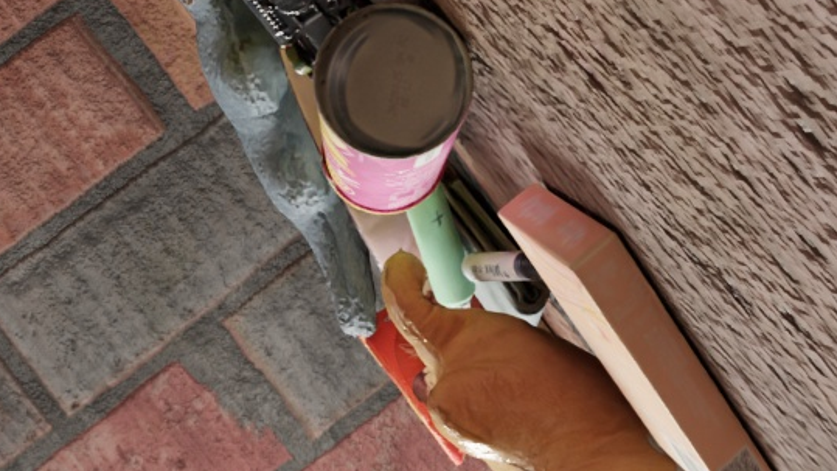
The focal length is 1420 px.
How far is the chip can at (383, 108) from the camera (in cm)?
70.5
